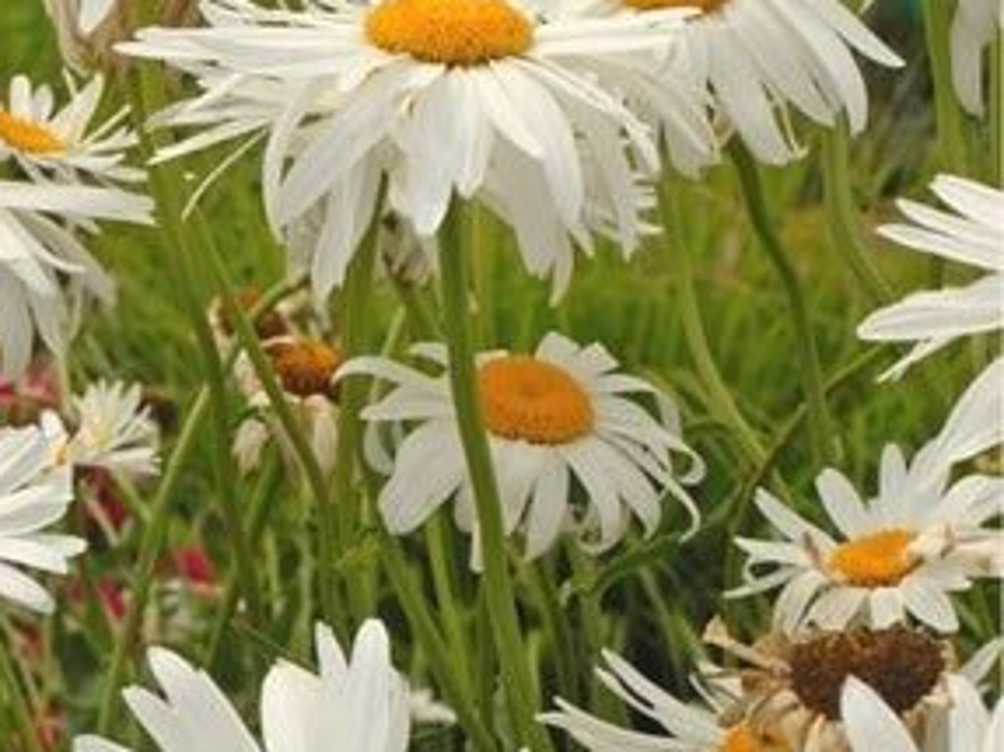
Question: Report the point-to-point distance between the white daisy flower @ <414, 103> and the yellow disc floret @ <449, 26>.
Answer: 1.5 centimeters.

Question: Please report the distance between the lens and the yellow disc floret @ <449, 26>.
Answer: 71.3 centimeters.

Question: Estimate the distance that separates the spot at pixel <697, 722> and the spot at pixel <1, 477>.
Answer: 12.8 centimeters.

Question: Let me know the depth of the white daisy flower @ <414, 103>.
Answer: 70.9 centimeters.

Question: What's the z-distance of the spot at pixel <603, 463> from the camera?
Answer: 81.6 centimeters.

